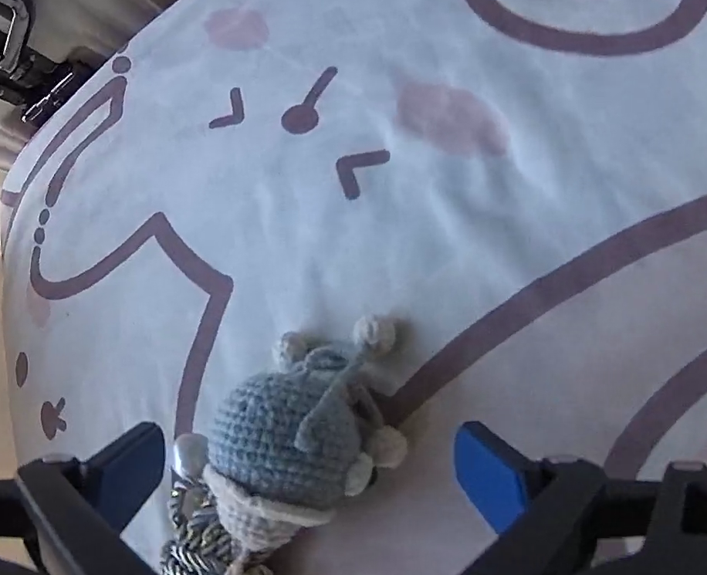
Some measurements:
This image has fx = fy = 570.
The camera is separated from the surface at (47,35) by 324 mm.
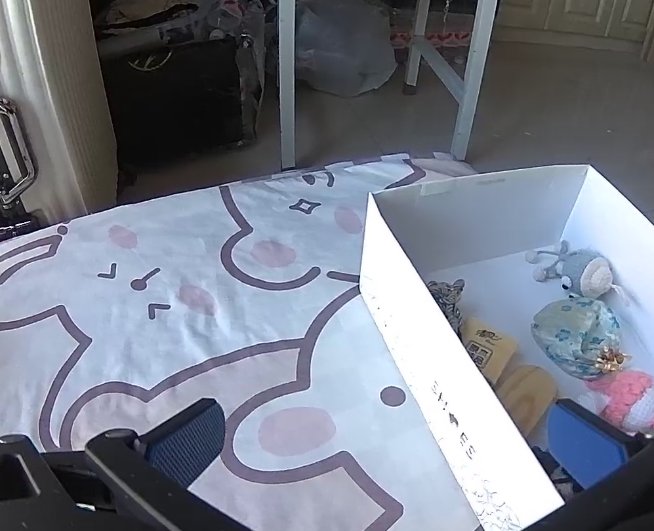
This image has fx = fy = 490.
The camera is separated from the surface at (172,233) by 541 mm.
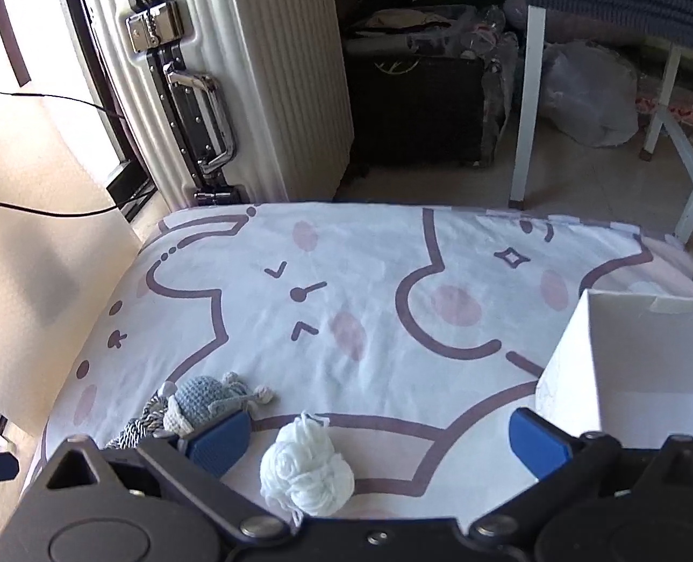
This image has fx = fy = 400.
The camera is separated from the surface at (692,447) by 57 mm.
